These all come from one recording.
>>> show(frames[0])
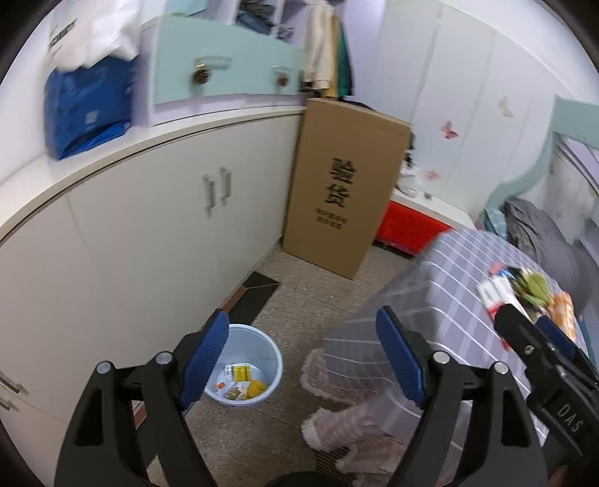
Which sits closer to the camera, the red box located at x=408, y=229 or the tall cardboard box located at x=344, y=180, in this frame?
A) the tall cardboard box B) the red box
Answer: A
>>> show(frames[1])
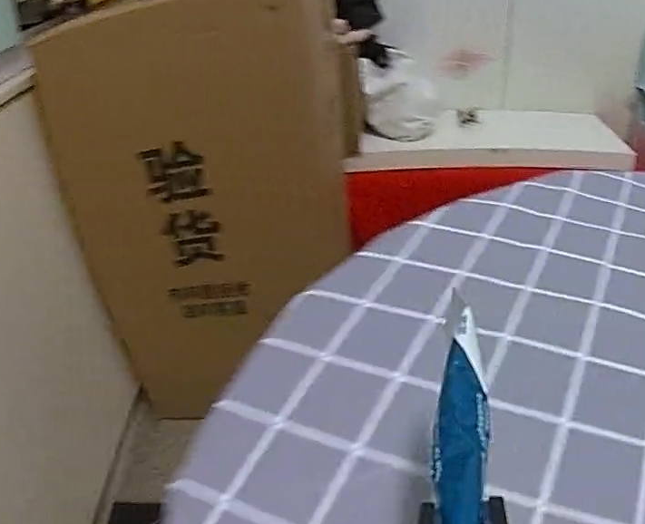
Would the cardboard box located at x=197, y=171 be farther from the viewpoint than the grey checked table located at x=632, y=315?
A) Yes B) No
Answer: A
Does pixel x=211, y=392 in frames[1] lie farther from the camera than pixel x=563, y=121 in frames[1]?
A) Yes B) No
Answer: B
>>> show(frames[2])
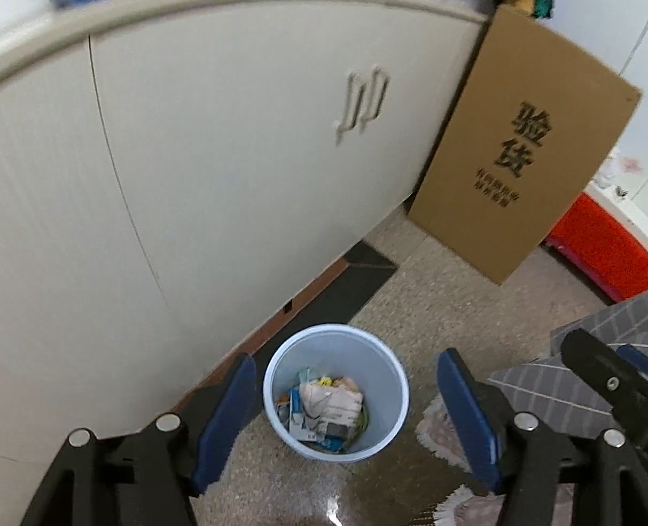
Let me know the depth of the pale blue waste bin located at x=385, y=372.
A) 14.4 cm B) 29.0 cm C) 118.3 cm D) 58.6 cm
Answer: D
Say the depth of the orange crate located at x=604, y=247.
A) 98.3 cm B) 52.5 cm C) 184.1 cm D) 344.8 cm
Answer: A
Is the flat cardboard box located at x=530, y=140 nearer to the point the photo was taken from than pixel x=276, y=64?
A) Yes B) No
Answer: B
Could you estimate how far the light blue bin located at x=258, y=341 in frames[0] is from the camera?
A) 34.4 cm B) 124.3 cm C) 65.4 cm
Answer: C
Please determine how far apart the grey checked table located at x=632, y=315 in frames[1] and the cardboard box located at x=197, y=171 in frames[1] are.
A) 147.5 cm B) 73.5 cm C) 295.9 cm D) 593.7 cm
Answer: B
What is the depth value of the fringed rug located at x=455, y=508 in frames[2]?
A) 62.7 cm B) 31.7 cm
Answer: B
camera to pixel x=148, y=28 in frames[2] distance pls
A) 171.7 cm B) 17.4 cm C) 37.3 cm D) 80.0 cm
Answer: B
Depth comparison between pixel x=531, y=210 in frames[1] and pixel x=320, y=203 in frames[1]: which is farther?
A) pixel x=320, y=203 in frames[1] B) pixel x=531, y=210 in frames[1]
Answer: A
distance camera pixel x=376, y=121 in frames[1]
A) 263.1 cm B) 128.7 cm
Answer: B
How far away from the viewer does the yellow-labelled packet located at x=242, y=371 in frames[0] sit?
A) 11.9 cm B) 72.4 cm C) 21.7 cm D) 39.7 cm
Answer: B
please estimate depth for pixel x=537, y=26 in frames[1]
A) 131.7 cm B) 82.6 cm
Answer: A
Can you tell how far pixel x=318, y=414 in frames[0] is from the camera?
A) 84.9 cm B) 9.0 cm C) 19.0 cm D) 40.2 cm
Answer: D
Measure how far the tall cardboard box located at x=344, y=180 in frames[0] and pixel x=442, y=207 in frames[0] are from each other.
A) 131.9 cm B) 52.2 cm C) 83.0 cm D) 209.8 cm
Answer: C
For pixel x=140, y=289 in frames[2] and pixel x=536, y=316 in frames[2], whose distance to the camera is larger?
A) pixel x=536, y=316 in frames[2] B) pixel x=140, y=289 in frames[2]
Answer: A
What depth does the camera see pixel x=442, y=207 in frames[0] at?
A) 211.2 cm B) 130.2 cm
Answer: B
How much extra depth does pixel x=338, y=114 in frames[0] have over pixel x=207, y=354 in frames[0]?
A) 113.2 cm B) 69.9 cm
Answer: B
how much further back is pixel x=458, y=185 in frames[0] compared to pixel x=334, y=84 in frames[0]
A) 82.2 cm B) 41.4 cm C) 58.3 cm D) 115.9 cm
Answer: B
